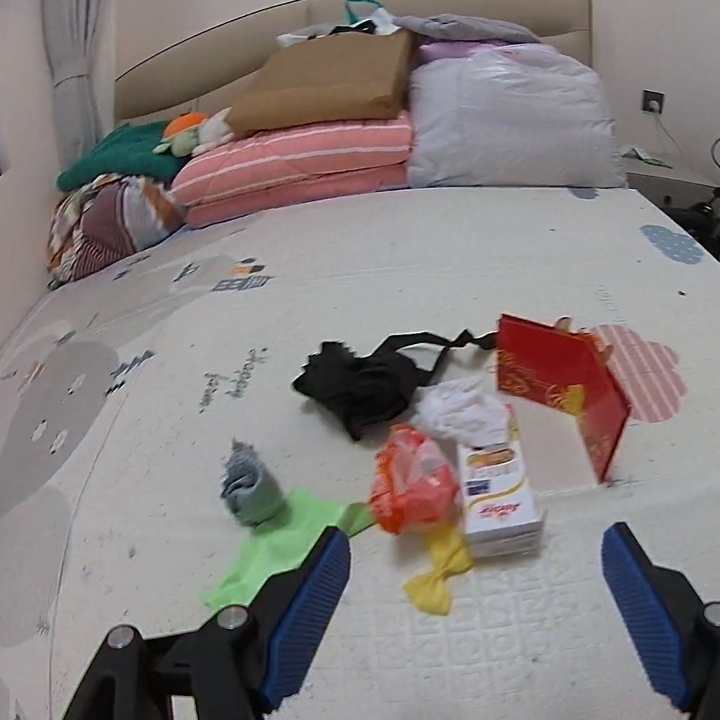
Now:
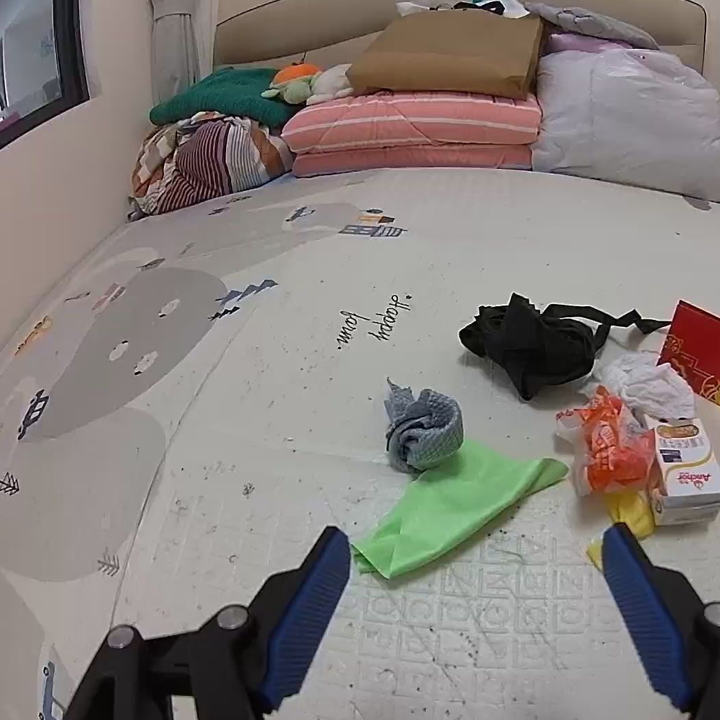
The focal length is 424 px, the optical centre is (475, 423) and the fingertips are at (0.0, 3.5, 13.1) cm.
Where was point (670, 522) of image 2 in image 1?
[486, 555]
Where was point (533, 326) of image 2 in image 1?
[339, 373]
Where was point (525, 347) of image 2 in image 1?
[337, 393]
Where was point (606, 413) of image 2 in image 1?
[385, 459]
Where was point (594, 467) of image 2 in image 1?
[376, 514]
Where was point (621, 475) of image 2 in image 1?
[417, 516]
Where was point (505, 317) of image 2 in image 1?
[320, 366]
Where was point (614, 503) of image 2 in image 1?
[427, 540]
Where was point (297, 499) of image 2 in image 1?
[167, 558]
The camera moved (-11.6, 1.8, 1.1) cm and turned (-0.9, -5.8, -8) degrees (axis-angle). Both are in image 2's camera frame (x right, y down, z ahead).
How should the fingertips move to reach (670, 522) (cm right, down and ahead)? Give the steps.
Same point in image 1: (486, 555)
Lens distortion: too large to triangulate
Depth by eye ≈ 27.7 cm
Right of the camera ≈ 14.1 cm
Down from the camera ≈ 7.1 cm
From the fingertips = (right, down, depth) − fingertips = (14.1, 7.1, 27.7) − (0.0, 3.5, 13.1) = (14.1, 3.6, 14.6) cm
Between the fingers? no
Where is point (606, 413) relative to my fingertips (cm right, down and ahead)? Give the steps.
Same point in image 1: (385, 459)
Lens distortion: small
Without the rotation = (385, 459) rotated by (0.9, 5.8, 8) degrees = (425, 442)
Shift in x = 425 − 606 = -181 px
Pixels from centre = 425 − 475 = -50 px
Depth = (focal length × move right − pixels from centre × move ahead) ÷ shift = (424 × (-11.6) − (-50) × 1.1) ÷ (-181) = (-4918.4 − (-55)) ÷ (-181) = -4863.4 ÷ (-181) = 26.9 cm
Right of the camera ≈ 8.6 cm
Down from the camera ≈ -0.7 cm
From the fingertips = (right, down, depth) − fingertips = (8.6, -0.7, 26.9) − (0.0, 3.5, 13.1) = (8.6, -4.2, 13.8) cm
Between the fingers? no
